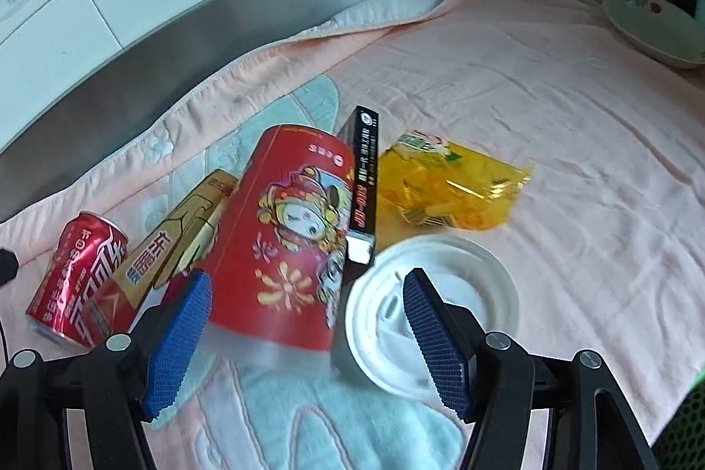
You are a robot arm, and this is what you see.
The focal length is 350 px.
Q1. If the arm must approach the red cup from the side without crossing over the white lid in the image, should it come from the left or right?
A1. Left.

Q2. Told to pick the object farther left in the photo, which should the robot choose: the white lid or the red cup?
A2. The red cup.

